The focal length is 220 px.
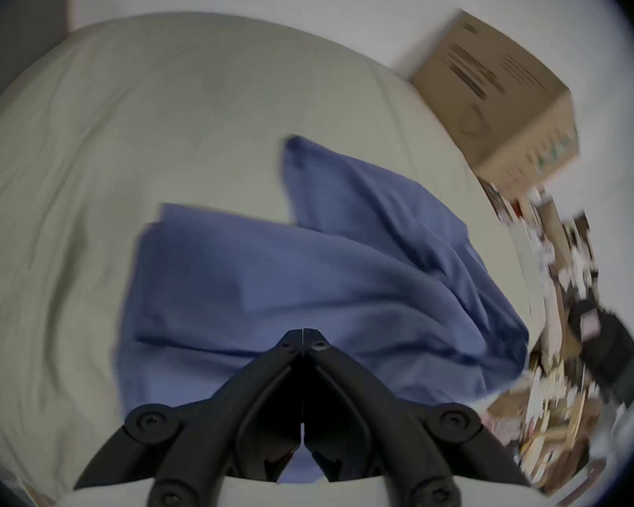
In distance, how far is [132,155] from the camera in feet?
0.48

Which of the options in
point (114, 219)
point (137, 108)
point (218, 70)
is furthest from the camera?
point (218, 70)

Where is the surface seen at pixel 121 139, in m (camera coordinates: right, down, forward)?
(-0.199, -0.115, 0.145)

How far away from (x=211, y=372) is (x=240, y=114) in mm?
269

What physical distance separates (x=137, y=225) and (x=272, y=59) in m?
0.39

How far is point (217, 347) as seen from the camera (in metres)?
0.14

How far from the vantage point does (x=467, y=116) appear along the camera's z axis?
59.0cm

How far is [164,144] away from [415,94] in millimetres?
826

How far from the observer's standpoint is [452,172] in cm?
43.6

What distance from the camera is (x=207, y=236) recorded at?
6.12 inches

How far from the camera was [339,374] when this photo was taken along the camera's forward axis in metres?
0.07

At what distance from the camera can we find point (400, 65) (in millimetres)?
726

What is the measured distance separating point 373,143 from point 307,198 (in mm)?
182

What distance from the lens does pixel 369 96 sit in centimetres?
39.3

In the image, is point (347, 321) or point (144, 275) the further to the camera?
point (347, 321)

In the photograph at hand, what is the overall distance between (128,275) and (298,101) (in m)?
0.31

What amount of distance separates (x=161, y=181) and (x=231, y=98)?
15.6 cm

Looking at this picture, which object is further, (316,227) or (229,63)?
(229,63)

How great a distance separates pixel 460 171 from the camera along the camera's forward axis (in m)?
0.48

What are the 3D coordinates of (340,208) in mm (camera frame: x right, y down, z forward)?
(25, -48, 231)

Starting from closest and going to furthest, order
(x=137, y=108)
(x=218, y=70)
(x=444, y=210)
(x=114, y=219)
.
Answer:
(x=114, y=219) < (x=137, y=108) < (x=218, y=70) < (x=444, y=210)

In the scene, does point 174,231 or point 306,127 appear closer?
point 174,231

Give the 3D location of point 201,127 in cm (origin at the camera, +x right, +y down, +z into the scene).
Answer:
(-12.3, -13.6, 19.1)
